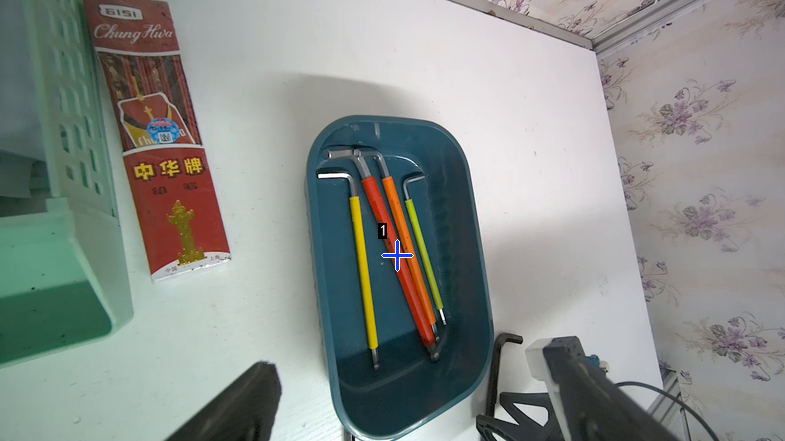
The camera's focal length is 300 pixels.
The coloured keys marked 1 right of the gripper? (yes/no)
No.
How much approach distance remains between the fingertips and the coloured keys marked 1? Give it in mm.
196
